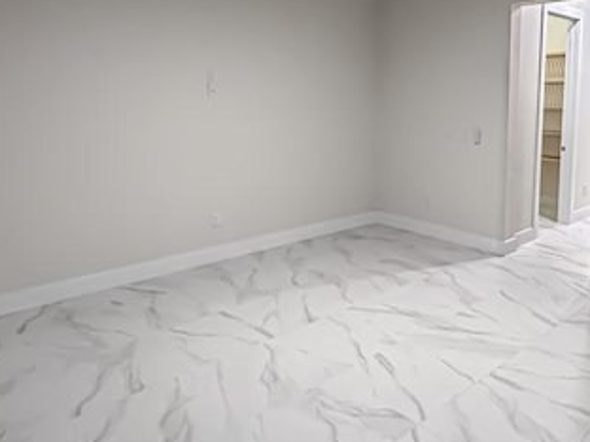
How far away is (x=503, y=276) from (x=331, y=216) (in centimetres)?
186

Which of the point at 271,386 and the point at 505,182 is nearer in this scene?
the point at 271,386

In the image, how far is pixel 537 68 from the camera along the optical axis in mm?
4732

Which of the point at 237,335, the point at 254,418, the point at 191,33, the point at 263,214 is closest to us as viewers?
the point at 254,418

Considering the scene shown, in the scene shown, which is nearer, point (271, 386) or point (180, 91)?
point (271, 386)

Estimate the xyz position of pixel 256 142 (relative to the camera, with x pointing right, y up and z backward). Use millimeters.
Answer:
(-309, 691, -4780)

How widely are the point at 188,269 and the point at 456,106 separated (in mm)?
2705

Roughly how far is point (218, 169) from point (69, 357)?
6.16ft

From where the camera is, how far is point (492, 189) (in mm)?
4709

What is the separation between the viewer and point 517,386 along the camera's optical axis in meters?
2.71

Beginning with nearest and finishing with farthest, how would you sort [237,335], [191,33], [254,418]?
[254,418]
[237,335]
[191,33]

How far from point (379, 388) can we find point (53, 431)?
1416 millimetres

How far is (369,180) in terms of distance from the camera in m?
5.73

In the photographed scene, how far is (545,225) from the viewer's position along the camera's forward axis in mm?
5663

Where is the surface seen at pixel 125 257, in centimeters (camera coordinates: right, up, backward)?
(-119, -24, -428)

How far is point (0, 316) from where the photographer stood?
378 centimetres

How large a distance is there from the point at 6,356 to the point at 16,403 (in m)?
0.53

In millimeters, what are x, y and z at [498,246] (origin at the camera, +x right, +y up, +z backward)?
(1803, -217, -4742)

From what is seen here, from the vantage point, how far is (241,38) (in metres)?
4.50

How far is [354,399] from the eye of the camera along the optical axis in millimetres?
2695

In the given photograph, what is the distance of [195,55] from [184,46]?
0.11 metres

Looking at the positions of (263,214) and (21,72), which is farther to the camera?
(263,214)

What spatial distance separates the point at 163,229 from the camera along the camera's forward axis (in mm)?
4416
